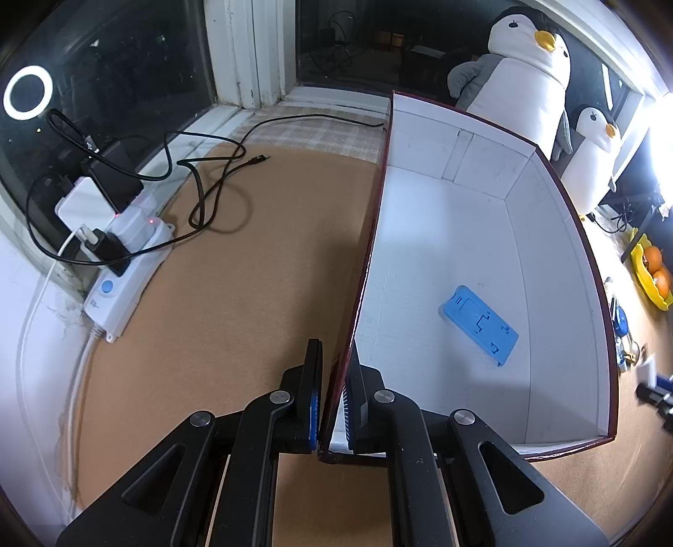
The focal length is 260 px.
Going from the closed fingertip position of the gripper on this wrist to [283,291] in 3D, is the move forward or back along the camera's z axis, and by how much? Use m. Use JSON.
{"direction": "forward", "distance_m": 0.077}

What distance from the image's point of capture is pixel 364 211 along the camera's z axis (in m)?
0.26

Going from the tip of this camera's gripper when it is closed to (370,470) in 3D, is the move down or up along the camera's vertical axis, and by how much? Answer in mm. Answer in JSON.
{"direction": "down", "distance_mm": 98}

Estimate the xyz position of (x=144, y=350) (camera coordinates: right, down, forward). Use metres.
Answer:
(-0.160, 0.060, 0.173)

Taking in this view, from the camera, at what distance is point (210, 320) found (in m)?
0.19

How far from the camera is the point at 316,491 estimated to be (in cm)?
13.3

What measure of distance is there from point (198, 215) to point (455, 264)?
10.56 inches

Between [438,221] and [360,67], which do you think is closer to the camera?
[438,221]

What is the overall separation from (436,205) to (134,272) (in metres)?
0.31

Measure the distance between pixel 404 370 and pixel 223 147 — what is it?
35.5 centimetres

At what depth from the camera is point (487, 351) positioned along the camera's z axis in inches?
7.05

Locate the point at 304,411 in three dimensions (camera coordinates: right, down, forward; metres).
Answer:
(-0.009, 0.042, 0.074)

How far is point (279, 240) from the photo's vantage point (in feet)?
0.76

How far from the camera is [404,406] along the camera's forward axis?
0.230 feet

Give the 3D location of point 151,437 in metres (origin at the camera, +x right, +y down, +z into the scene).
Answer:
(-0.143, 0.125, 0.138)

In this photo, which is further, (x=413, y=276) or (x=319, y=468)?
(x=413, y=276)

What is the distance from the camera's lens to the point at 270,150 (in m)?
0.31

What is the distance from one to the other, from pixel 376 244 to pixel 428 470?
0.20 m

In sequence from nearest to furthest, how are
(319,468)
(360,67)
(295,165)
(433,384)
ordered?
(319,468)
(433,384)
(295,165)
(360,67)

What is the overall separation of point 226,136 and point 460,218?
1.130ft

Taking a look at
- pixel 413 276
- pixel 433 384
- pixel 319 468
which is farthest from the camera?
pixel 413 276

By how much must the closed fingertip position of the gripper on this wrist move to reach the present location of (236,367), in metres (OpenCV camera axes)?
(-0.070, 0.030, 0.045)

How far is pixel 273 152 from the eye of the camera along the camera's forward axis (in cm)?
30.3

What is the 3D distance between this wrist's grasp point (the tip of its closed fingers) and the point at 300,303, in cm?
7.8

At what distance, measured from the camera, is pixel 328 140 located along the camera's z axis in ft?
1.06

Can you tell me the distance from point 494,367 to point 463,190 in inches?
8.55
